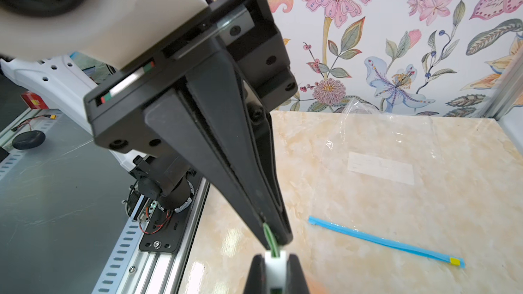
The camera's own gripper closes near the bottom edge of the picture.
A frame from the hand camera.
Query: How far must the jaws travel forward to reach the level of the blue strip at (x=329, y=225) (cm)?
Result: 26.4 centimeters
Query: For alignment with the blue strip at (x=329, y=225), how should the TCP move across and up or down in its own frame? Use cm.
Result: right: 8.4 centimeters and down: 24.7 centimeters
